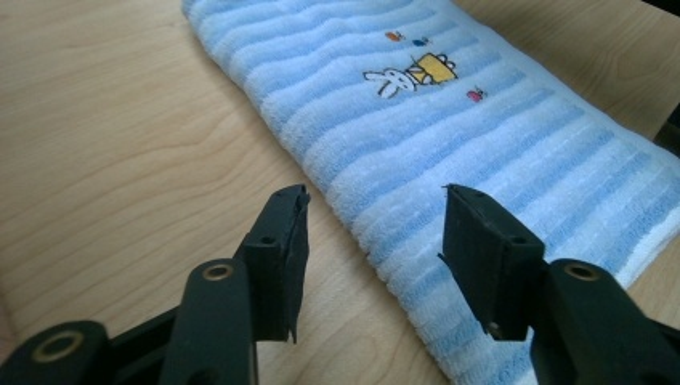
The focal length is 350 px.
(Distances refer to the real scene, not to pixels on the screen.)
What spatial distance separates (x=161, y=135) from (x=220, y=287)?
0.129 metres

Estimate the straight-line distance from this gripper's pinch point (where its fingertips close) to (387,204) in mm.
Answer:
23

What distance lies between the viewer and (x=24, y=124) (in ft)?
0.536

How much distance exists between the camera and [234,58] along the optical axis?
175 millimetres

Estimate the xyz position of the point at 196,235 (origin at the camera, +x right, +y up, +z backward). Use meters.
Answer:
(-0.057, -0.017, -0.138)

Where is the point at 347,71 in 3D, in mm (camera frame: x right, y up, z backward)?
(4, 59, -171)

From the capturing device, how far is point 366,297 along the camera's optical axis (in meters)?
0.130

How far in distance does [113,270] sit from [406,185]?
0.382 ft

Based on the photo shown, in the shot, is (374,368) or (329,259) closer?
(374,368)

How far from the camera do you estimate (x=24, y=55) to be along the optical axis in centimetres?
19.0

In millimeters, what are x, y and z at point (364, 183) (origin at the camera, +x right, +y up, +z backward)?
(10, 3, -136)

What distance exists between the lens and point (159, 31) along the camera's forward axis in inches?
8.27

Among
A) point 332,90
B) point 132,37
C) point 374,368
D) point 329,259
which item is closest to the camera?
point 374,368

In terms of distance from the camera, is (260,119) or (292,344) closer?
(292,344)

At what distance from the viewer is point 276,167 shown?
16.0cm

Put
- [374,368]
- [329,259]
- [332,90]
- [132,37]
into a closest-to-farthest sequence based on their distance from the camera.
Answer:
[374,368] < [329,259] < [332,90] < [132,37]

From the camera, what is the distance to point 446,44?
20.2 centimetres

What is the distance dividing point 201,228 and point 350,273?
0.063m

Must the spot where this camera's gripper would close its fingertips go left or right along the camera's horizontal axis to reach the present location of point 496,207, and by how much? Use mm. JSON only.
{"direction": "right", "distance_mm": 28}

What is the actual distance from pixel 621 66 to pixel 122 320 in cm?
30.6

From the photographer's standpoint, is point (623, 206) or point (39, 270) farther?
point (623, 206)

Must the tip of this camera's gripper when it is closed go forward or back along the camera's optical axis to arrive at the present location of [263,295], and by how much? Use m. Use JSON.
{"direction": "back", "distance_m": 0.040}

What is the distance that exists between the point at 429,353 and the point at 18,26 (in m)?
0.280

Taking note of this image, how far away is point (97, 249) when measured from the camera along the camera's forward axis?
0.132 meters

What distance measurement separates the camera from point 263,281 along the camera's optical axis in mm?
72

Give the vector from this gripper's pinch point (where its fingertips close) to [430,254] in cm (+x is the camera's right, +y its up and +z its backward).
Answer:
(2.3, -1.6, -1.4)

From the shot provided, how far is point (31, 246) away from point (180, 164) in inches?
2.43
